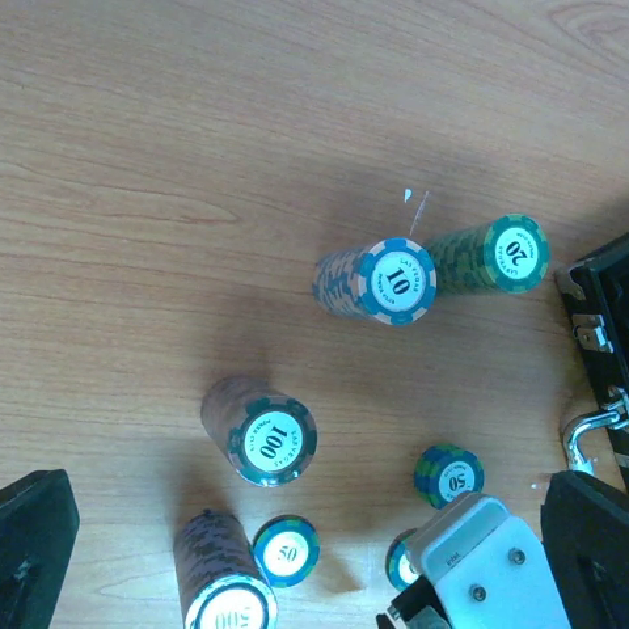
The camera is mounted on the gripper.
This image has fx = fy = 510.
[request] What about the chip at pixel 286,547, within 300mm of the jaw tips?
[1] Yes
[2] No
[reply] [1]
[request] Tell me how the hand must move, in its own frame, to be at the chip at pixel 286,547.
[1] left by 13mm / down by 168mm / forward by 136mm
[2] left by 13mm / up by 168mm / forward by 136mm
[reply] [1]
